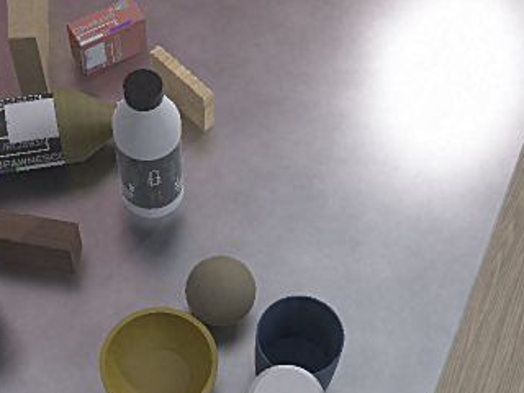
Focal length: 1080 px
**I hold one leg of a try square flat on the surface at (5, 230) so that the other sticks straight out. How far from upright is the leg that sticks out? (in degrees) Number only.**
1

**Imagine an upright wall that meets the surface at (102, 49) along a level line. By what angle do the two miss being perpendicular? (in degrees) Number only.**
90

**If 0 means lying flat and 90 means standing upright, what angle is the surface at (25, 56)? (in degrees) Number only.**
90

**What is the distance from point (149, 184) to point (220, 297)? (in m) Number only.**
0.116

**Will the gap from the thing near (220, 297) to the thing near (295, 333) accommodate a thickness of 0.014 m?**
yes

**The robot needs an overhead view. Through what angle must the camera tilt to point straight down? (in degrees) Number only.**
30

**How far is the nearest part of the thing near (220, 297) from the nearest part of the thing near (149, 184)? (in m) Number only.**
0.070

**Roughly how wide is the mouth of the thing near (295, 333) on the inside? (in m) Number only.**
0.063

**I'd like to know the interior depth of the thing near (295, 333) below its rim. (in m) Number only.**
0.074

